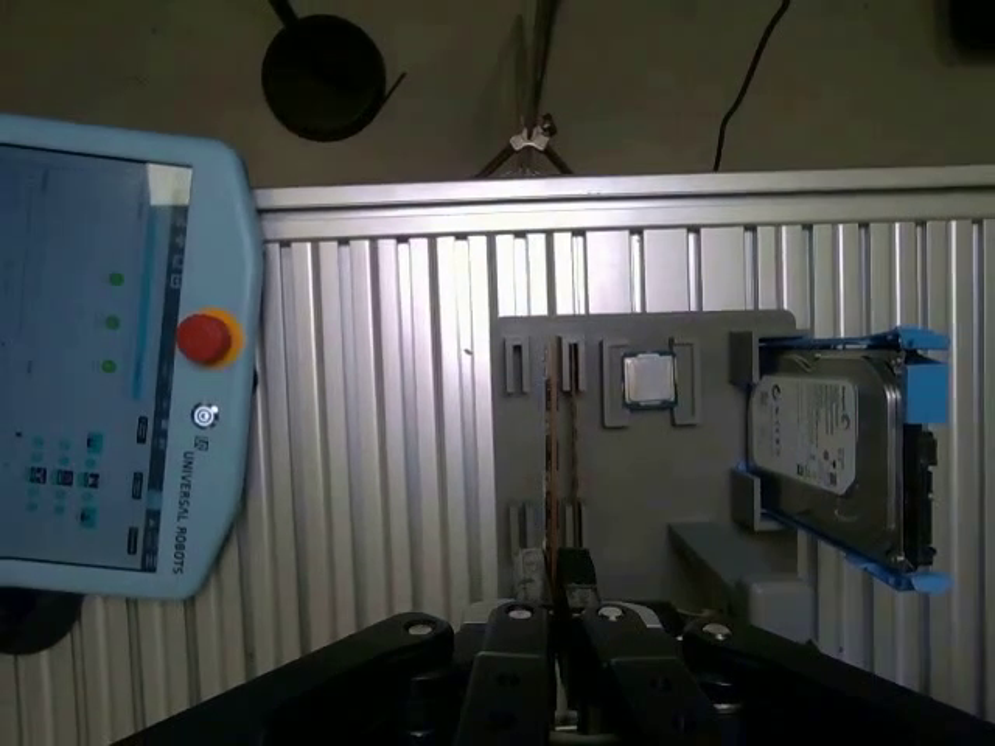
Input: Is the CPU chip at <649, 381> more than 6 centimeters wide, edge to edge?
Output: Nope.
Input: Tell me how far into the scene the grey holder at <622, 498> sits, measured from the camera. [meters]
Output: 0.418
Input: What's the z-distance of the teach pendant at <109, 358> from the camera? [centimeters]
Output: 38.7
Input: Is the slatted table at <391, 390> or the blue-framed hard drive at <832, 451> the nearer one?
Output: blue-framed hard drive
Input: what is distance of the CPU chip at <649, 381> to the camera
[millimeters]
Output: 403
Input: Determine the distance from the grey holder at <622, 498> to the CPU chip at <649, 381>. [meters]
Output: 0.082
